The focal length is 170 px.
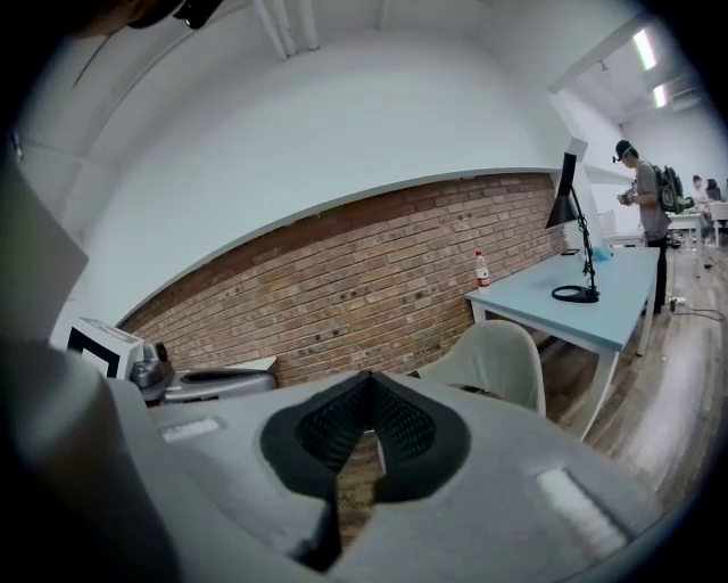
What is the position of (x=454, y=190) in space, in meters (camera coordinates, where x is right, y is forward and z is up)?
(0.512, 0.868, 0.565)

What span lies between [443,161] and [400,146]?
228 mm

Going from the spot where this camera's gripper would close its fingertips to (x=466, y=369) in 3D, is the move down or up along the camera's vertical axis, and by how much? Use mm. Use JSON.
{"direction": "down", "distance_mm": 260}

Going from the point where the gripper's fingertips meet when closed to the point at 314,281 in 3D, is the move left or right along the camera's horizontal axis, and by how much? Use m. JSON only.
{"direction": "left", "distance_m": 0.271}

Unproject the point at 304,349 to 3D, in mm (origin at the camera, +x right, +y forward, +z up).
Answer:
(-361, 924, -356)

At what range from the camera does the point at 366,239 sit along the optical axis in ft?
2.879

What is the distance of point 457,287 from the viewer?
0.929 metres

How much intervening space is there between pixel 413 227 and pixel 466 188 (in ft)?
1.464

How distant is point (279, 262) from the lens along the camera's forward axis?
866 mm

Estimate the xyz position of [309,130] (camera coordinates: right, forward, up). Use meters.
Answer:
(-0.291, 0.671, 0.799)

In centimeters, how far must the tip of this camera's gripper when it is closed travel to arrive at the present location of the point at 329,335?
86.7

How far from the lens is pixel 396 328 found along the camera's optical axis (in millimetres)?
936

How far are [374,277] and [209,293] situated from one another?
103.5 cm

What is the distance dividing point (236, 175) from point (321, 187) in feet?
1.603

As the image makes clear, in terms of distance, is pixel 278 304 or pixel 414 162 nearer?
pixel 414 162

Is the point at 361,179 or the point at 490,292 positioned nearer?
the point at 361,179

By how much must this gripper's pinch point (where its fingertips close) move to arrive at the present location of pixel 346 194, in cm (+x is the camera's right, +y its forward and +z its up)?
(-8.7, 61.5, 47.5)

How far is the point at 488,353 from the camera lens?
1.618ft

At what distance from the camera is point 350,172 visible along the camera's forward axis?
711mm

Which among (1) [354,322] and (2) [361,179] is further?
(1) [354,322]

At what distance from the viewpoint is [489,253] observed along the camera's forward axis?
0.918m

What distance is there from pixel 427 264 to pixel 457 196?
0.459 m

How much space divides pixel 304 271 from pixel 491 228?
3.762 ft

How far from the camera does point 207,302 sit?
86.5cm

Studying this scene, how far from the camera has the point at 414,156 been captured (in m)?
0.715
